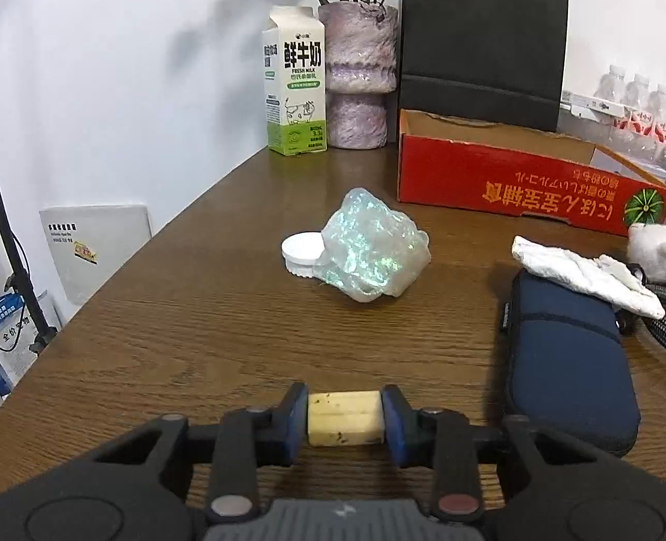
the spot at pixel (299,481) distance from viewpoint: 0.133 meters
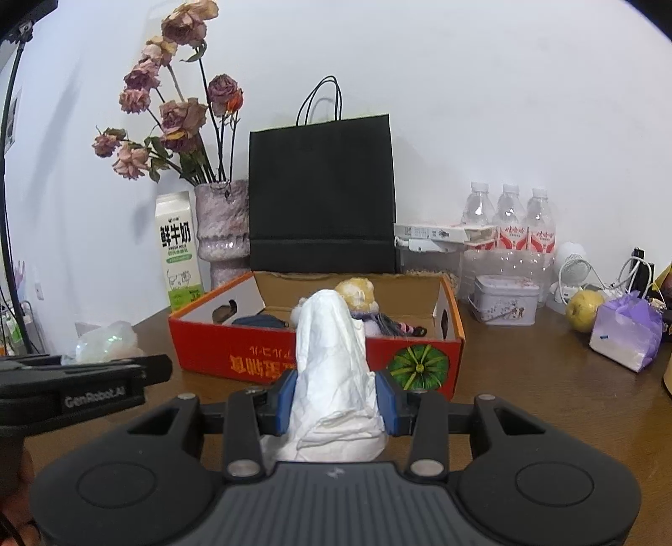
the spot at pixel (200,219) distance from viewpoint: 0.524 meters
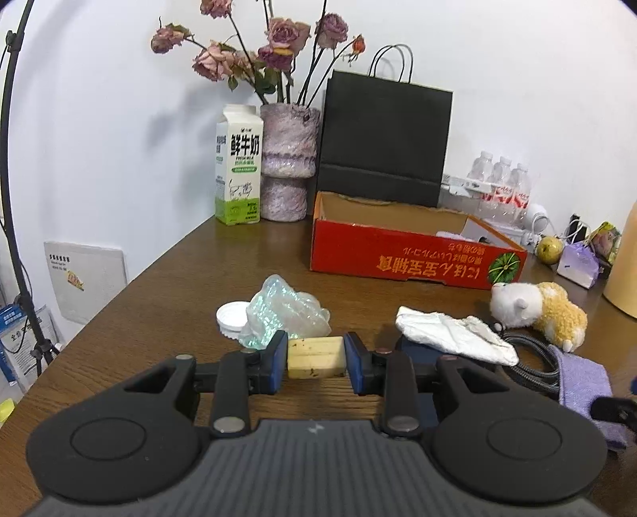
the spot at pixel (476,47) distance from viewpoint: 0.517 meters
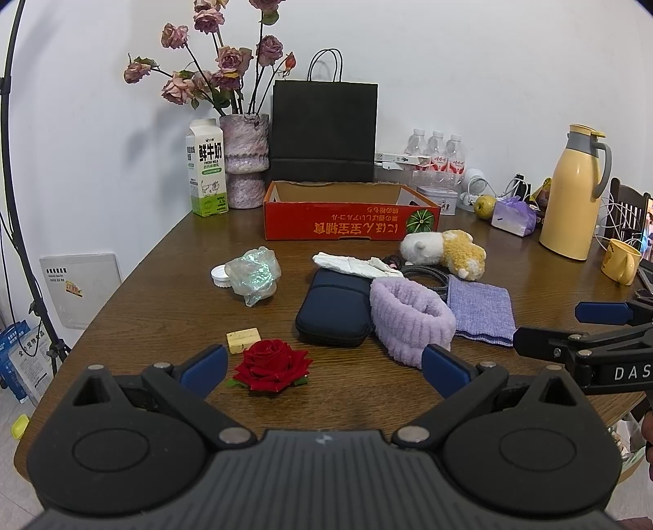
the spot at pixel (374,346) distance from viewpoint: 0.289 meters
